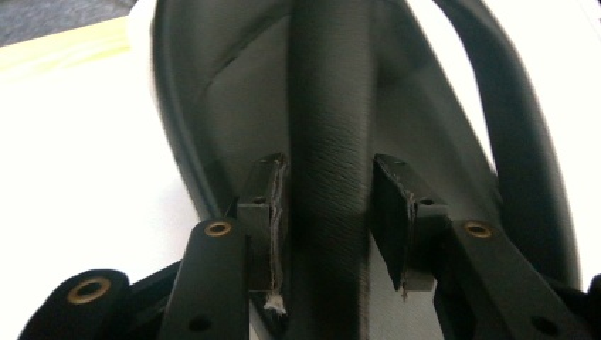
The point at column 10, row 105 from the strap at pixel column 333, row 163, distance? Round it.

35 centimetres

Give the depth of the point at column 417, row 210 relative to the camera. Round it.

7 centimetres

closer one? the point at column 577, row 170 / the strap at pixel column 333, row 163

The strap at pixel column 333, row 163

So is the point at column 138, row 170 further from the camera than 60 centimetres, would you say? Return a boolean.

False

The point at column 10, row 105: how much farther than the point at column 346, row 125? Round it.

20 centimetres

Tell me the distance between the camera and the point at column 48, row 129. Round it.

29 centimetres

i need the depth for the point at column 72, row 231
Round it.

27 centimetres

